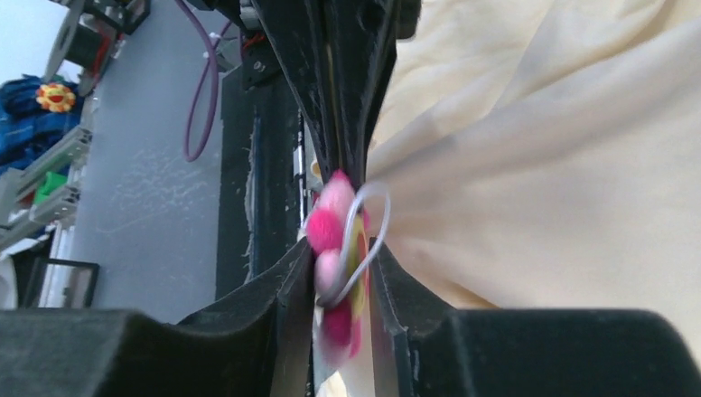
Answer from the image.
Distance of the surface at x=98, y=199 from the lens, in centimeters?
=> That's 63.1 centimeters.
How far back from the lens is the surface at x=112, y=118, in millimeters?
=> Close to 698 millimeters.
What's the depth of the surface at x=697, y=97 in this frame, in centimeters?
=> Around 20.9 centimeters.
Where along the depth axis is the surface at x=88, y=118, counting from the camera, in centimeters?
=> 77.4 centimeters or so.
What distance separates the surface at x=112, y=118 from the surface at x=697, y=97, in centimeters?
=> Around 78.9 centimeters.
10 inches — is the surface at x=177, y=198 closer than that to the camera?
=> no
